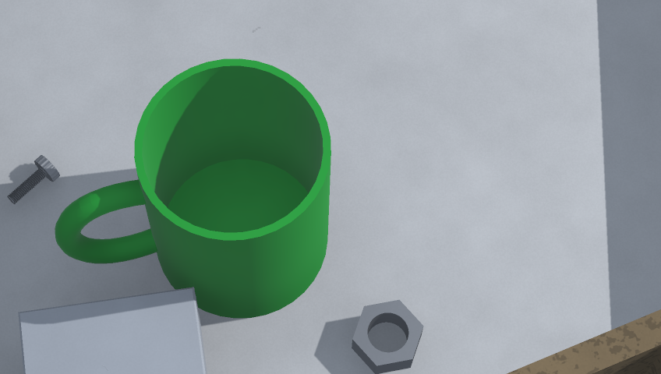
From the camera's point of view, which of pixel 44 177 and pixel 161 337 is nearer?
pixel 161 337

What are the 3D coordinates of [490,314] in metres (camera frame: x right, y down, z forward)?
(0.067, 0.053, 0.709)

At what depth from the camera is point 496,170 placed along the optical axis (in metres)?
0.732

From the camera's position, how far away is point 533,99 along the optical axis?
74.5cm

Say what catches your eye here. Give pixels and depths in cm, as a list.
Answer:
- mug (222,179): 72.5 cm
- nut (394,316): 69.8 cm

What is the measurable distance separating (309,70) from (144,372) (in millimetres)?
164

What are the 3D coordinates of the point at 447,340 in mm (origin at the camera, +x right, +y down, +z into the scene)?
(49, 64, 704)

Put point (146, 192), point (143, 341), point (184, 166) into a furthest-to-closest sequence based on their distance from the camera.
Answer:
1. point (184, 166)
2. point (143, 341)
3. point (146, 192)

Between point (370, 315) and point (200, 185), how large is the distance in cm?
9.4

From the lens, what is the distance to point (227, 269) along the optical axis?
64.6cm

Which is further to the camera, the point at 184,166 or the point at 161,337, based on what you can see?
the point at 184,166

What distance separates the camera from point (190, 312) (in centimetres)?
66.9

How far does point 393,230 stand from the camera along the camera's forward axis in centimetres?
72.2

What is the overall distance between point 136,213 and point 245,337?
7.2 cm

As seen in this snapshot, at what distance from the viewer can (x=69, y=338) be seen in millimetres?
665

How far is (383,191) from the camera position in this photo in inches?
28.66

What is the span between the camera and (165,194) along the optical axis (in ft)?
2.319

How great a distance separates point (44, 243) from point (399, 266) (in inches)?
5.90
